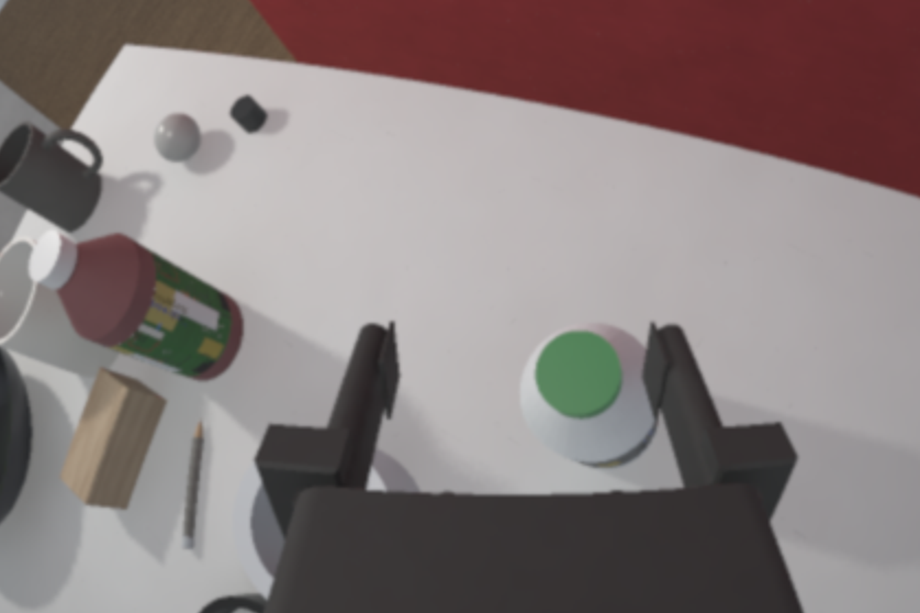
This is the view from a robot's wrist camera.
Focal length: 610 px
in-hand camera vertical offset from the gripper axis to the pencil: down by 19 centimeters
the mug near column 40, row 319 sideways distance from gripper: left by 34 centimeters
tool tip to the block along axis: 10 centimeters
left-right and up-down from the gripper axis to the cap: left by 21 centimeters, up by 0 centimeters
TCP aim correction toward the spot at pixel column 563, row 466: right by 3 centimeters, down by 14 centimeters
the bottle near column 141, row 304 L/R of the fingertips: left
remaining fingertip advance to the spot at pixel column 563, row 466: 8 centimeters
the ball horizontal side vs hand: left
